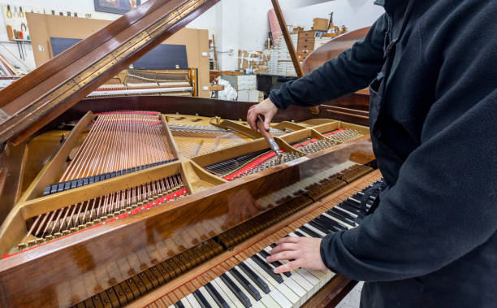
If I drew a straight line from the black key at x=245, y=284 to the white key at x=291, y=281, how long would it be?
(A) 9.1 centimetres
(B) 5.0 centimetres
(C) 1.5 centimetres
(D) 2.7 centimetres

A

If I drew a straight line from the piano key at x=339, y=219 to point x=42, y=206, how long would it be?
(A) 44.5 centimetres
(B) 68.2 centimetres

B

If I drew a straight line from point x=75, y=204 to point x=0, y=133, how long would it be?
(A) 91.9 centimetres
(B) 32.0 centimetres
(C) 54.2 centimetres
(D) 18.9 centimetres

D

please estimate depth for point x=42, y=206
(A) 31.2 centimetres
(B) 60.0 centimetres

B

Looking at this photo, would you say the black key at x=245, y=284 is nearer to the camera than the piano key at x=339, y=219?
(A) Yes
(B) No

A

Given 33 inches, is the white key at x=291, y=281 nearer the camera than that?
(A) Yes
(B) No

A

